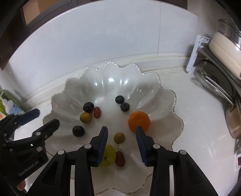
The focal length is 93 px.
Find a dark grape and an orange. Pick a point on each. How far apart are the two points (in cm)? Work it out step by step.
Dark grape: pixel (78, 130), depth: about 18.3 cm
Orange: pixel (139, 121), depth: about 16.8 cm
Offset in the image plane: about 13.1 cm
Depth offset = 18.3 - 16.8 = 1.5 cm
Straight-line distance = sqrt(offset in the image plane^2 + depth offset^2) = sqrt(13.1^2 + 1.5^2) = 13.2 cm
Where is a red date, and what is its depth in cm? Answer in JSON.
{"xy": [120, 156], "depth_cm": 15.3}
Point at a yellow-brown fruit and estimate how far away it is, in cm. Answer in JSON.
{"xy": [85, 117], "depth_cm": 19.8}
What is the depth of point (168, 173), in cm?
4.3
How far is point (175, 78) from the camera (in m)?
0.276
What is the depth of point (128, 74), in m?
0.226
